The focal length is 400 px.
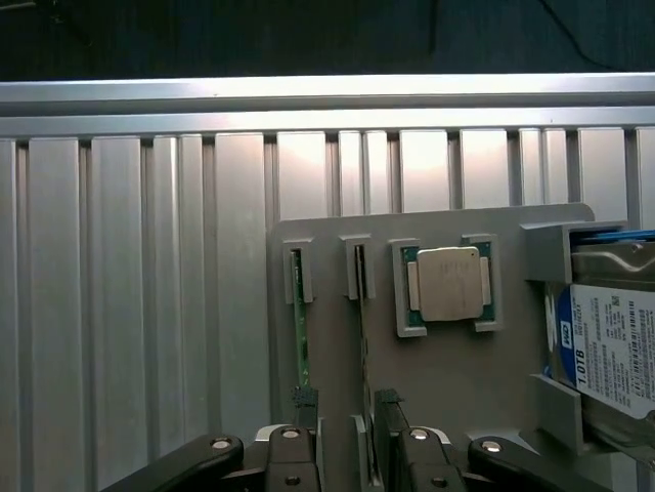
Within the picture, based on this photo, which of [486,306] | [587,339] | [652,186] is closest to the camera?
[587,339]

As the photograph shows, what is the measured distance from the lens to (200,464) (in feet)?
0.276

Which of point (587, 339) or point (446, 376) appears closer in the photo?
point (587, 339)

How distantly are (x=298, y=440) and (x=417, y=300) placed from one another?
0.514 feet

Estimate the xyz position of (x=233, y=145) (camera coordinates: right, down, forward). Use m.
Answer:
(-0.060, -0.068, 0.260)

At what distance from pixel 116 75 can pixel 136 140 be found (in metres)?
1.033

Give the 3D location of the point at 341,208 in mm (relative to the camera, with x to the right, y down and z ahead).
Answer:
(9, -27, 260)

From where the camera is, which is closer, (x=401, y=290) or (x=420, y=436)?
(x=420, y=436)

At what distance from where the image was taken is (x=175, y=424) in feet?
0.833

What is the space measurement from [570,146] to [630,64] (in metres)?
1.269

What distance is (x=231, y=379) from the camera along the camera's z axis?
0.255 meters

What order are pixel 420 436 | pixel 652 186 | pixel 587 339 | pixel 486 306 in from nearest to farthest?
pixel 420 436 < pixel 587 339 < pixel 486 306 < pixel 652 186

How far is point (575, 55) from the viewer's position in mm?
1173

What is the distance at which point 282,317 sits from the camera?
0.833ft

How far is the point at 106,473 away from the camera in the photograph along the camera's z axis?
25.2 centimetres

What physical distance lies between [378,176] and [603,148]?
0.501ft

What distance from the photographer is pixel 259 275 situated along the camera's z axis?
0.845ft

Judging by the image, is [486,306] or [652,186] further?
[652,186]

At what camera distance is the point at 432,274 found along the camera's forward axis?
0.239 metres

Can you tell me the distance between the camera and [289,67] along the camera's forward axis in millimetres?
1121

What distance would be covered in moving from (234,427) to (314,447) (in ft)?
0.591

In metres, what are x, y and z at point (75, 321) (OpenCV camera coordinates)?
(-0.160, 0.045, 0.254)

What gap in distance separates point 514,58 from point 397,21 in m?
0.357
